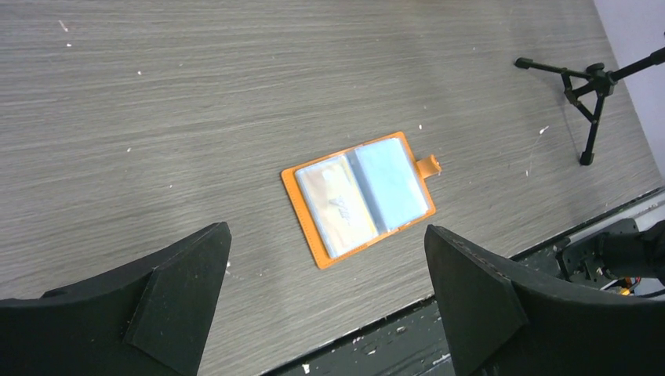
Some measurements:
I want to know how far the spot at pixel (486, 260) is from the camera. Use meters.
Roughly 0.097 meters from the viewpoint.
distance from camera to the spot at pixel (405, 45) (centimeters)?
About 43.5 centimeters from the camera.
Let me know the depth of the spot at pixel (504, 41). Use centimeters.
It's about 51.7 centimeters away.
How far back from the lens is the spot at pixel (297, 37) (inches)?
The spot at pixel (297, 37) sits about 14.7 inches away.
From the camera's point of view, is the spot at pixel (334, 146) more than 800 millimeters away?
nope
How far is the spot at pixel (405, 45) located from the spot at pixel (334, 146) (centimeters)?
Just about 18.1 centimeters.
